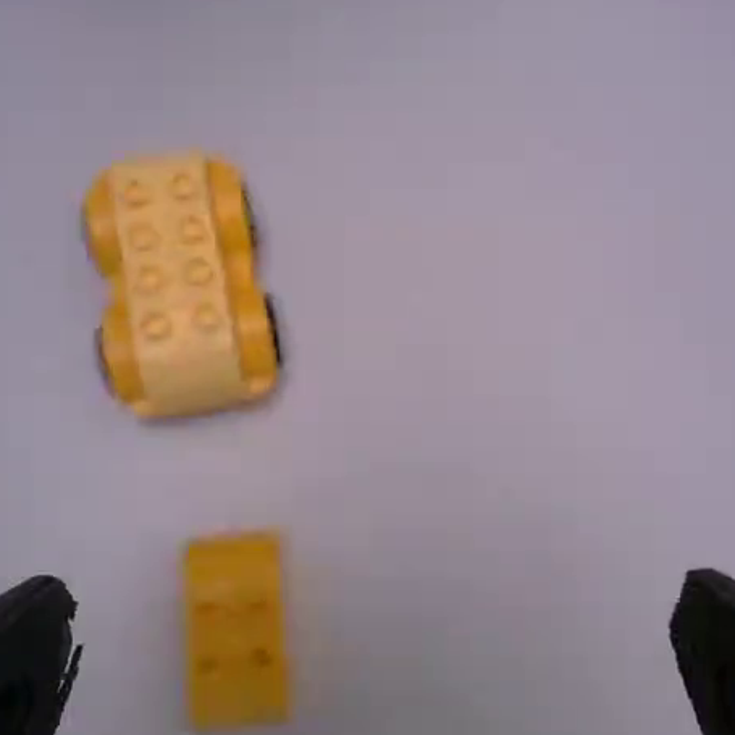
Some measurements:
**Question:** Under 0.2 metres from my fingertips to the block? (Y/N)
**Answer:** Y.

